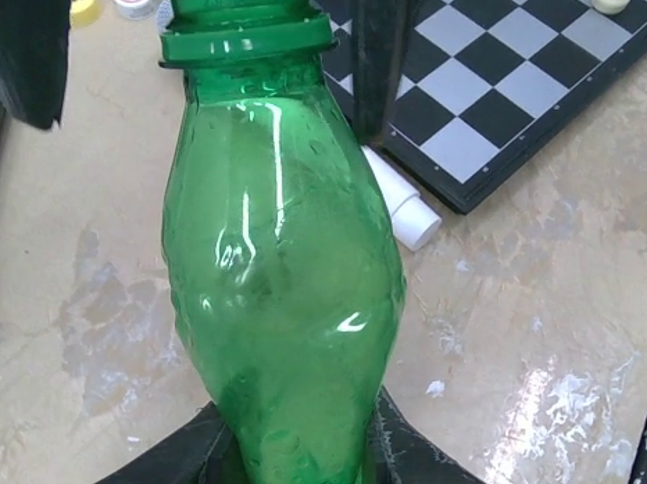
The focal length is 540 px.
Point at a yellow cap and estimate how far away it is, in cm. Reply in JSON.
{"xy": [85, 4], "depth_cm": 39.0}
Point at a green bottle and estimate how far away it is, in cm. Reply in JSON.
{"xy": [282, 257], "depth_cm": 9.2}
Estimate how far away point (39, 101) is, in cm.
12.5
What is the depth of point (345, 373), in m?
0.101
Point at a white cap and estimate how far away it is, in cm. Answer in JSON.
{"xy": [415, 219], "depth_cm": 30.4}
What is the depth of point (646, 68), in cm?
38.4
